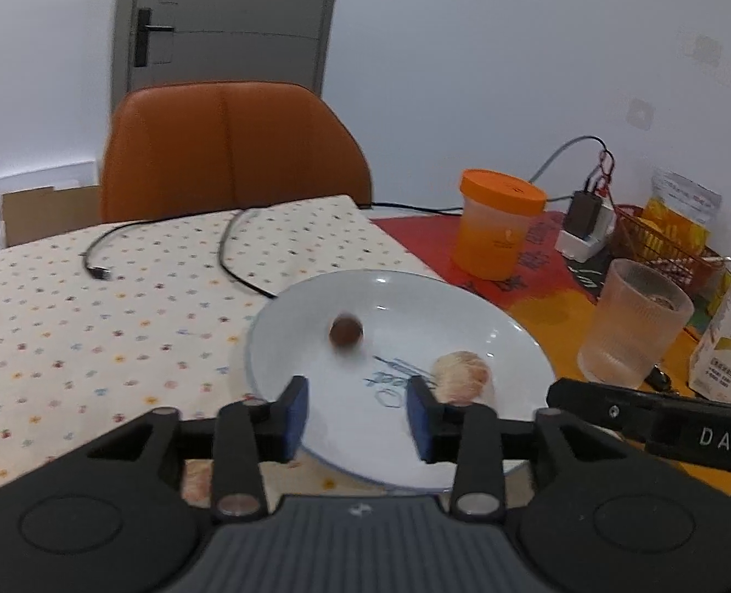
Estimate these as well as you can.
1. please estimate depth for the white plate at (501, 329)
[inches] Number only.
11.9
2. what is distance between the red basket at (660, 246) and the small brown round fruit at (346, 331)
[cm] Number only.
52.0
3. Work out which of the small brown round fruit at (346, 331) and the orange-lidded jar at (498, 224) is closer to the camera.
small brown round fruit
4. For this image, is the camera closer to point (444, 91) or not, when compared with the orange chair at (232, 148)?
No
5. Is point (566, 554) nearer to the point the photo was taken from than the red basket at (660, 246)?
Yes
